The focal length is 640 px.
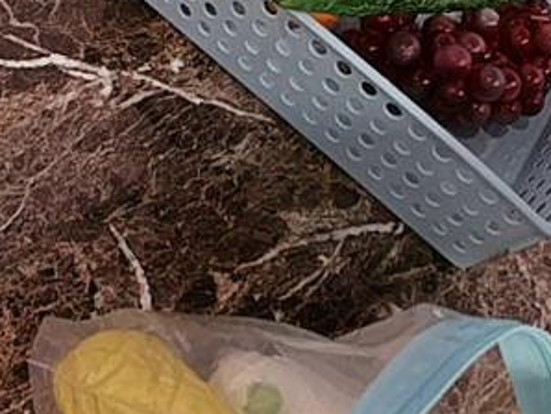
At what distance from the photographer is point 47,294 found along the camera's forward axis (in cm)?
27.6

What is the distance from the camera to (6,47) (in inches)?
12.41

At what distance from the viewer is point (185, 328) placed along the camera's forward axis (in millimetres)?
249

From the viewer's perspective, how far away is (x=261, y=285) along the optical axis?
308 millimetres

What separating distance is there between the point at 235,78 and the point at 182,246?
0.104 meters

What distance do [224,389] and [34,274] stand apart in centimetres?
11.9

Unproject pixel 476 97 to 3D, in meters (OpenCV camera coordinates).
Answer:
(0.108, -0.060, 0.329)

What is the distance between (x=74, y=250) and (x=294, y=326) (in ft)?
0.360

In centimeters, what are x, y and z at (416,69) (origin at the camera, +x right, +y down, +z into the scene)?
(7.6, -7.6, 33.6)

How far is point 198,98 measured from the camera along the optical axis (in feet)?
1.109

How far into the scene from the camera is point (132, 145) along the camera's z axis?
31.6cm

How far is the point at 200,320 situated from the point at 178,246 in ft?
0.172

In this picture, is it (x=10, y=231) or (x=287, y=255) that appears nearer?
(x=10, y=231)

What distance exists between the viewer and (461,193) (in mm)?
292

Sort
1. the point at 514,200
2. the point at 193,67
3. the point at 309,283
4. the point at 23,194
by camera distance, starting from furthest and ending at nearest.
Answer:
the point at 193,67 → the point at 309,283 → the point at 23,194 → the point at 514,200

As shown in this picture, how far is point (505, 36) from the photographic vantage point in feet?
1.198

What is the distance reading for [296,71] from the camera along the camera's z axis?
30.5cm

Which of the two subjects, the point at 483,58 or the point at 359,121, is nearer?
the point at 359,121

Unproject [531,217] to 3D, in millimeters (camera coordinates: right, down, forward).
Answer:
(114, 4, 267)

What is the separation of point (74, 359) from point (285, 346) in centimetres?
8.1

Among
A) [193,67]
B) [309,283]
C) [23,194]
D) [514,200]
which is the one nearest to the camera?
[514,200]

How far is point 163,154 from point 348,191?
10.1 cm

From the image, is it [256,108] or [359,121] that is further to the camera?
[256,108]
